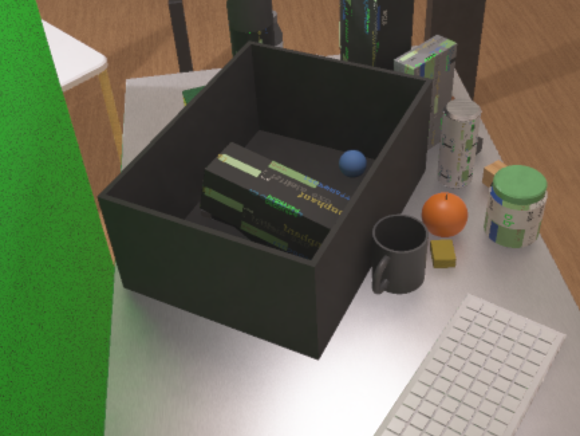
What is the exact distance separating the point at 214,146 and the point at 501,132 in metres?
1.644

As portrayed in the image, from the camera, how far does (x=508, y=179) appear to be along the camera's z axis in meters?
1.066

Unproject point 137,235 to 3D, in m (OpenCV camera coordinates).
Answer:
(-0.193, 0.022, 0.987)

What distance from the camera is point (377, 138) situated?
122.9 cm

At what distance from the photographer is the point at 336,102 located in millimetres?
1218

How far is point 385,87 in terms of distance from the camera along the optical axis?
115.9 centimetres

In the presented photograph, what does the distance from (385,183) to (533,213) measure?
205mm

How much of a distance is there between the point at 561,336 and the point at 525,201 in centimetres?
18.1

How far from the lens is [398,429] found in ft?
2.910

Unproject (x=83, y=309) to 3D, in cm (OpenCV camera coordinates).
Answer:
(-38.7, 17.1, 145.9)

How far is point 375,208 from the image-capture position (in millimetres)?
1030

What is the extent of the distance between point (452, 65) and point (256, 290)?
1.630ft

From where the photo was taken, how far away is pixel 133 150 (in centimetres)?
131.5

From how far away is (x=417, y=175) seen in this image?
3.916 feet

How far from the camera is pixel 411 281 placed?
3.415 ft

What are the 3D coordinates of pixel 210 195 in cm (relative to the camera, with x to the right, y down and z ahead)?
(-10.3, -3.0, 101.6)
